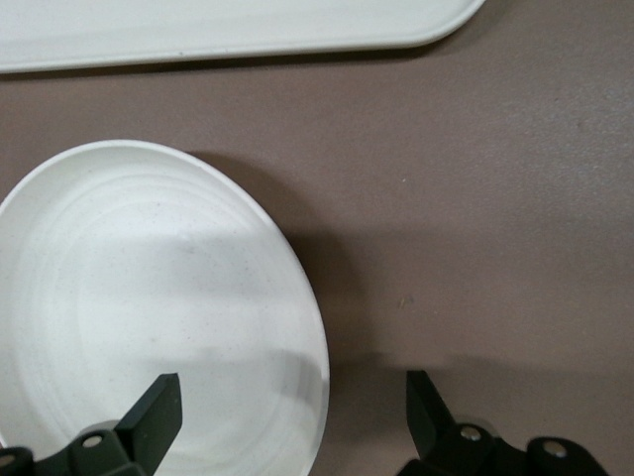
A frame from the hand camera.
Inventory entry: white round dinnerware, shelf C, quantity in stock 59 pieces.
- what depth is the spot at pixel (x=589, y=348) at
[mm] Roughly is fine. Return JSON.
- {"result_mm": 150}
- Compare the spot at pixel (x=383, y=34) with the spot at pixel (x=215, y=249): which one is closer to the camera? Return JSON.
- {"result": "spot at pixel (x=383, y=34)"}
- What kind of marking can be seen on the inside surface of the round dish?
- It has faint concentric rings on its surface.
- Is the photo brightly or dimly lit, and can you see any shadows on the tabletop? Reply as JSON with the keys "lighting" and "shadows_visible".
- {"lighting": "dim", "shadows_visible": true}
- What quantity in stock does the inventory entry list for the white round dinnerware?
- The entry lists 59 pieces in stock.
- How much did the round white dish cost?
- I can't tell what it cost from a photo.
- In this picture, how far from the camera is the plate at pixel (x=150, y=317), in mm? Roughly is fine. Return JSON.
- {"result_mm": 201}
